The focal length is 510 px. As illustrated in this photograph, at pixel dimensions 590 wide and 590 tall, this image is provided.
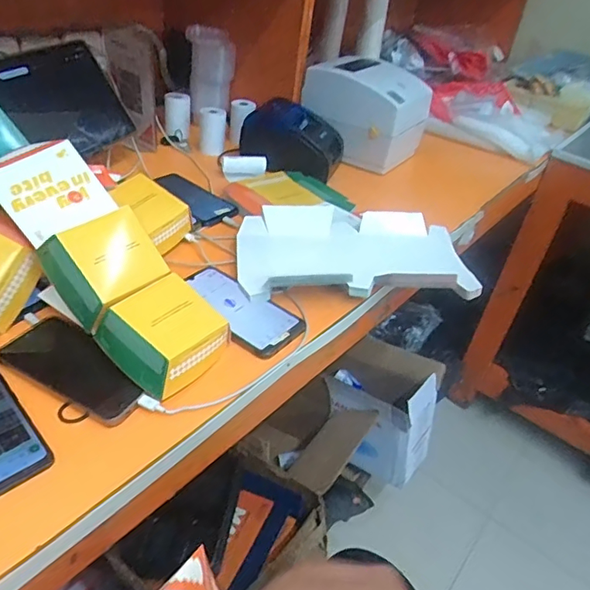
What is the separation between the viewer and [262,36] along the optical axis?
100.5cm

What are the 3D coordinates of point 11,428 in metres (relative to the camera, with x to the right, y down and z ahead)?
(-0.259, 0.122, 0.464)

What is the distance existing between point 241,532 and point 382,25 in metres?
1.175

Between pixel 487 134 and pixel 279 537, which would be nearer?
pixel 279 537

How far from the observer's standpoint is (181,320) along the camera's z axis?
0.530 metres

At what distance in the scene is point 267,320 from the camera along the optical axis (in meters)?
0.612

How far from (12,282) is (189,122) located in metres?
0.589

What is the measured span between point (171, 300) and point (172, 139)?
0.578 metres

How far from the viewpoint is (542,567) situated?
1.398 metres

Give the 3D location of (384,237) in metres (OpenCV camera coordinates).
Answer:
(0.134, -0.086, 0.759)

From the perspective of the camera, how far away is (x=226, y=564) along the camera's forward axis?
0.863m

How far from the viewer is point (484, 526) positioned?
4.740ft

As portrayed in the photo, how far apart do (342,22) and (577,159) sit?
68.3 centimetres

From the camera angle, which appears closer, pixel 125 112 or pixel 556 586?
pixel 125 112

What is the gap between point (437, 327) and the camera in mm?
1467

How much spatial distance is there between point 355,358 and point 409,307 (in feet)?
1.095

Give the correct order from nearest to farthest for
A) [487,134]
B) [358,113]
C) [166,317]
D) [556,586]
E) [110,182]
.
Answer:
[166,317], [110,182], [358,113], [487,134], [556,586]

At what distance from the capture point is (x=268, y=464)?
0.927 m

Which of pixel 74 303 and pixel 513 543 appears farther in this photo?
pixel 513 543

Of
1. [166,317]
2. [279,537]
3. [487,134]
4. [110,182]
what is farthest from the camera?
[487,134]

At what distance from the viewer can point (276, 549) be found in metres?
0.871

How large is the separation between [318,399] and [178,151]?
2.055ft

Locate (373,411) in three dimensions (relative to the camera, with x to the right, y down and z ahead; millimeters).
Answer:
(165, 245, 1069)
